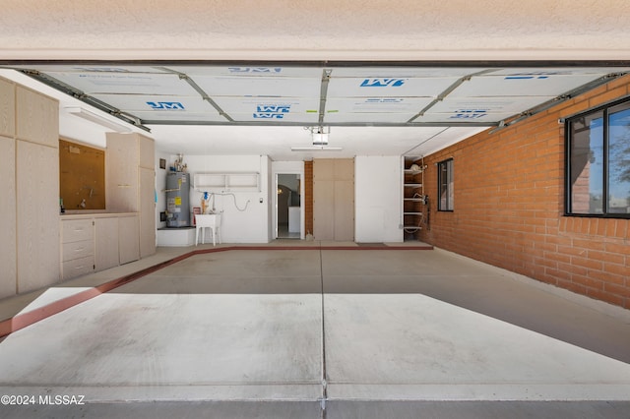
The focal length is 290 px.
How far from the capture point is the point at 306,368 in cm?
198

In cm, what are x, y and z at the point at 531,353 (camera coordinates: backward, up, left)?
(-216, -106, -159)

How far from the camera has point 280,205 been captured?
14.0 metres

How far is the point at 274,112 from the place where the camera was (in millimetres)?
4387

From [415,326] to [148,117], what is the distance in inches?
194

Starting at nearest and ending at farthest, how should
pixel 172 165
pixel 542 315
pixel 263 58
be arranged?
1. pixel 263 58
2. pixel 542 315
3. pixel 172 165

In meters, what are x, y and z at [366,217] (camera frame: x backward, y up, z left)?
(-8.44, -0.24, -1.49)

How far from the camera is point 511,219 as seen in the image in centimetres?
447

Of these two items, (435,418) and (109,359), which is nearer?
(435,418)

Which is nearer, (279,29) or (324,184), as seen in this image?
(279,29)

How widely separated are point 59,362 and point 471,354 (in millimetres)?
2941

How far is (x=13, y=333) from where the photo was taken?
252 cm

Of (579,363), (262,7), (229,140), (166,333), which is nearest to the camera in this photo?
(262,7)

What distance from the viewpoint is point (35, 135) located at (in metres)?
3.59

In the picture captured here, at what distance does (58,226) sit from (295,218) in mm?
7869

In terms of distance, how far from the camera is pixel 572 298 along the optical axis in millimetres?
3383

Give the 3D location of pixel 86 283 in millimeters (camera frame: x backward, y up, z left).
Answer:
(-3879, -986, 3037)

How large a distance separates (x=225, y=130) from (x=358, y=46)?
14.8 feet

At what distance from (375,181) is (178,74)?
20.6 ft

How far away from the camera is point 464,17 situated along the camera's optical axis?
1.43m

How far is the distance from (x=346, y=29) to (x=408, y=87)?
215 cm

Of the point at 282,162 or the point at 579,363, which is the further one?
the point at 282,162

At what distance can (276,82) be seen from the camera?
3229mm
